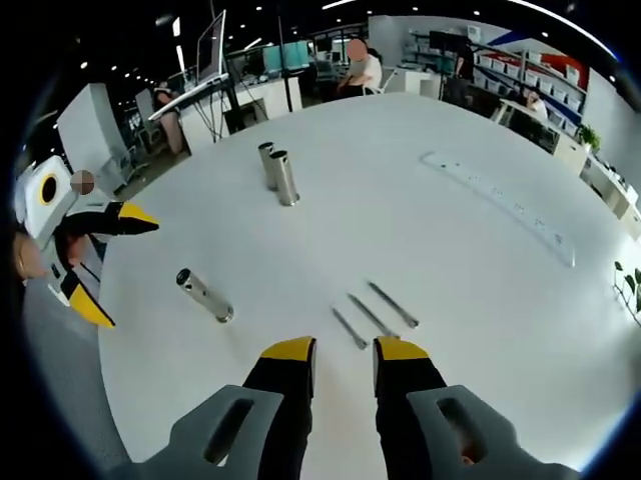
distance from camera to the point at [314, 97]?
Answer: Roughly 3.088 m from the viewpoint.
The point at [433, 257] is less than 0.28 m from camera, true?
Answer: yep
